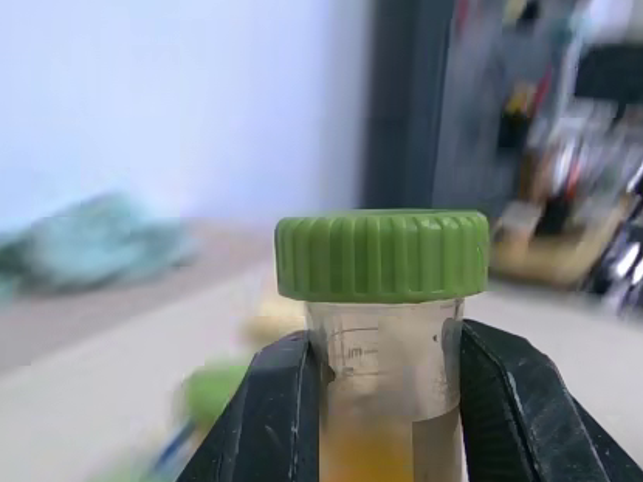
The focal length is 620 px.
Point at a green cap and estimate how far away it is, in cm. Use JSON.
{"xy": [409, 256], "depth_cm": 8.2}
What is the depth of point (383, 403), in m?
0.090
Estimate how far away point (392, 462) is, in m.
0.092
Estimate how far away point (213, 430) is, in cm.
7.3
